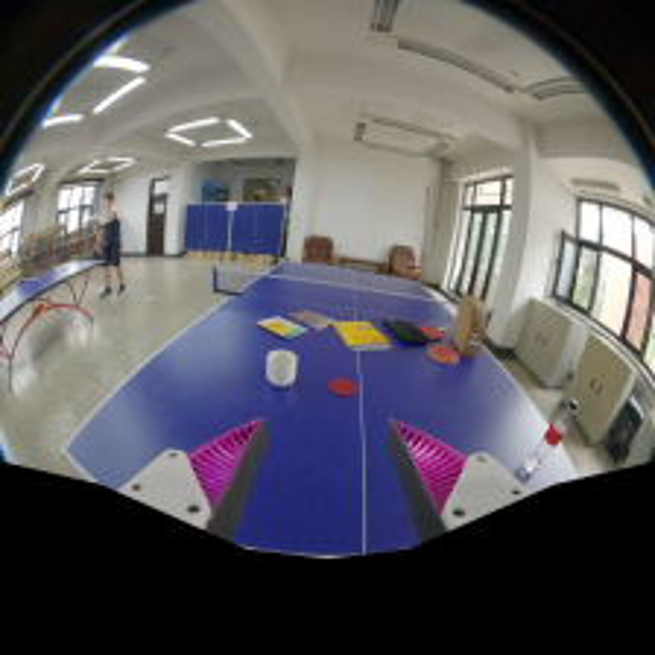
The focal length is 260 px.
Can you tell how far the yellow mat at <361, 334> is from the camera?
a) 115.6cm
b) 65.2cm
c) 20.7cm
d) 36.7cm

a)

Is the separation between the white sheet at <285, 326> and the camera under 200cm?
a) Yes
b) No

a)

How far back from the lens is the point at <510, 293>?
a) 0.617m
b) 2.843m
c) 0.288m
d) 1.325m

b)

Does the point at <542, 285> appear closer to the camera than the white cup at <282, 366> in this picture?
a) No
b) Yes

a)

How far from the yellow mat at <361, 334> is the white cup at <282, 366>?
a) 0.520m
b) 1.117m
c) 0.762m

a)

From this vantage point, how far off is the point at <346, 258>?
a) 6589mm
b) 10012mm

a)

